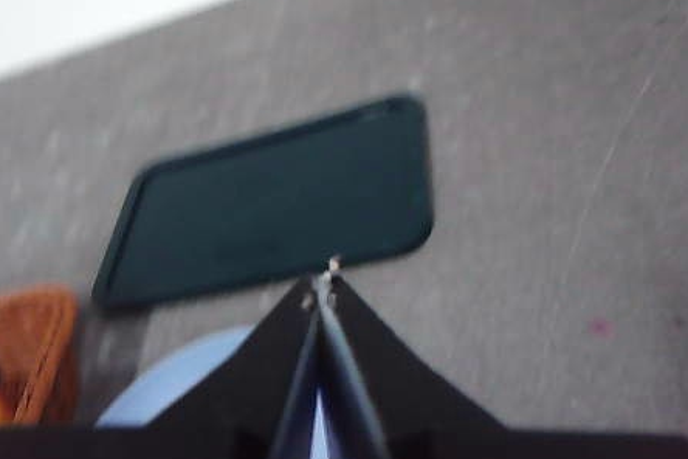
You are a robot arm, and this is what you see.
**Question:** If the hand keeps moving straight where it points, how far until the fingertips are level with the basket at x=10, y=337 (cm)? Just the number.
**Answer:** 30.0

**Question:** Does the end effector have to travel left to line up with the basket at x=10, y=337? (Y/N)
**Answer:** Y

